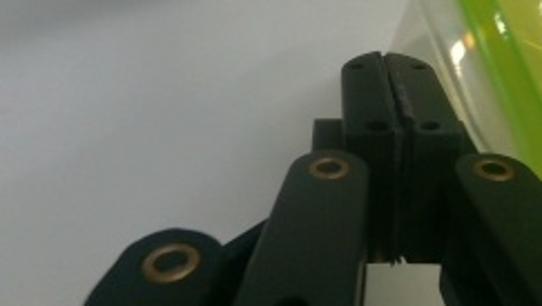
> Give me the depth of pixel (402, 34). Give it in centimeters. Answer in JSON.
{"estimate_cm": 13.9}
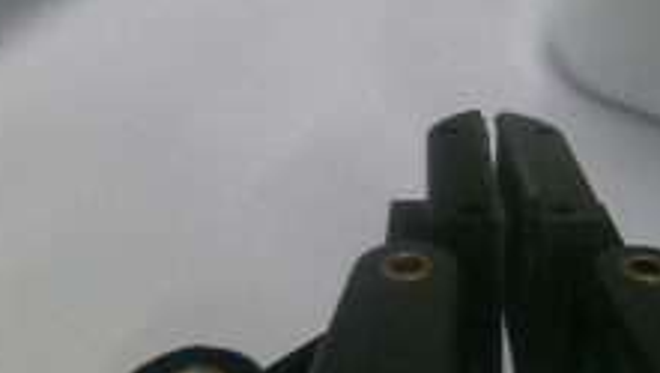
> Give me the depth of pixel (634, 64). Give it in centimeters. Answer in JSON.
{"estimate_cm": 16.2}
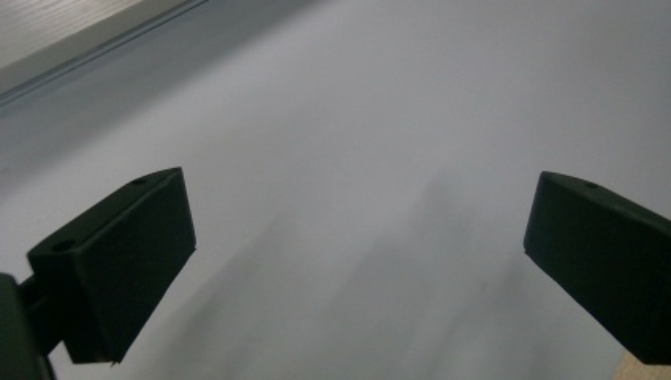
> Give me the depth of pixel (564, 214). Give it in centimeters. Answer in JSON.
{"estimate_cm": 7.8}
